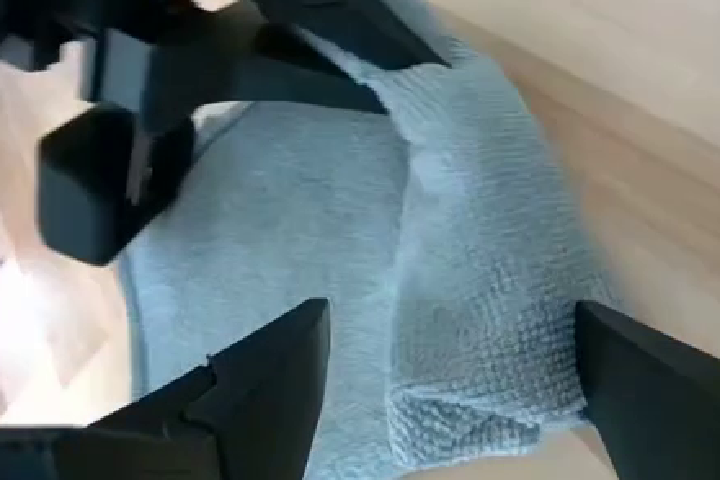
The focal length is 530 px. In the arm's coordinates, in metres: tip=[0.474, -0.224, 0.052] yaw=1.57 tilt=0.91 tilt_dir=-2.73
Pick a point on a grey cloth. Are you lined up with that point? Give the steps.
Grey cloth: pixel (471, 231)
Going straight down, the gripper lands at: (470, 333)
Gap right in the picture ≈ 0.002 m
Gap up in the picture ≈ 0.026 m
Picture right, in the arm's axes = (cos(yaw), sin(yaw)) = (cos(1.57), sin(1.57)) = (0.001, 1.000)
Picture up, in the arm's axes = (-sin(yaw), cos(yaw)) = (-1.000, 0.001)
Move = gap right × picture right + gap up × picture up = 0.002 × (0.001, 1.000) + 0.026 × (-1.000, 0.001) = (-0.026, 0.002) m
Target = tip + move = (0.474, -0.224) + (-0.026, 0.002) = (0.448, -0.222) m
Length of the move = √((-0.026)² + 0.002²) = 0.026 m
Lined up (within 0.02 m)? 0.026 ≥ 0.02, so no
